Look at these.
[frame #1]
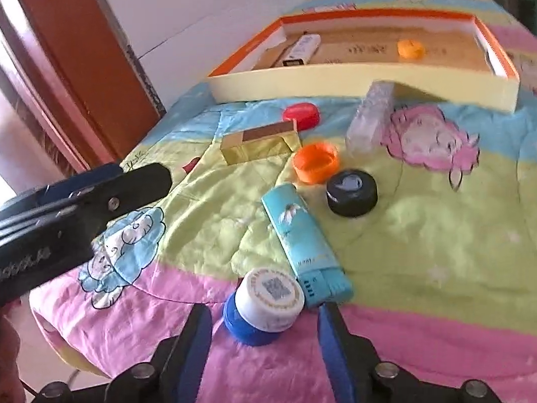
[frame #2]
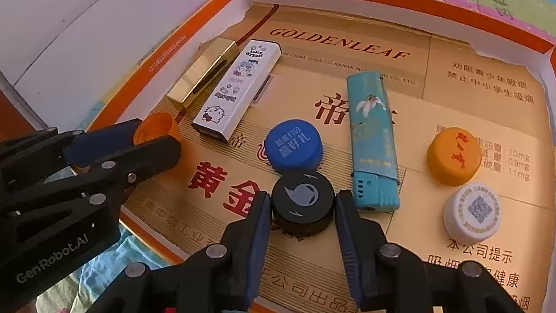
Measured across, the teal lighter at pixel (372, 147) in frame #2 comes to 22 millimeters.
